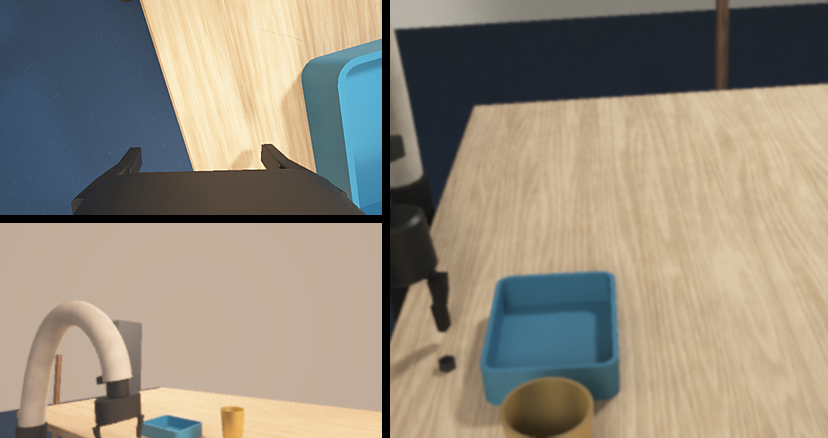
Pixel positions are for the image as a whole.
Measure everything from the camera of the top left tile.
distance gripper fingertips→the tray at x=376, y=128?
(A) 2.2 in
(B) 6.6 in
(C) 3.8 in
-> (B)
